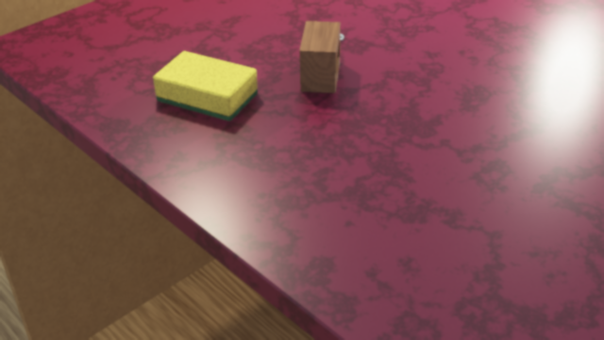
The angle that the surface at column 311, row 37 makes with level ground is 0°.
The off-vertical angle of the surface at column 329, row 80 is 0°.
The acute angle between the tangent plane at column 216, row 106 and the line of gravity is 1°.
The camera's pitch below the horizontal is 38°.
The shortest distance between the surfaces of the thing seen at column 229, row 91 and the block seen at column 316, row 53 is 51 millimetres.
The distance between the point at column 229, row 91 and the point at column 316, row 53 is 111 millimetres.
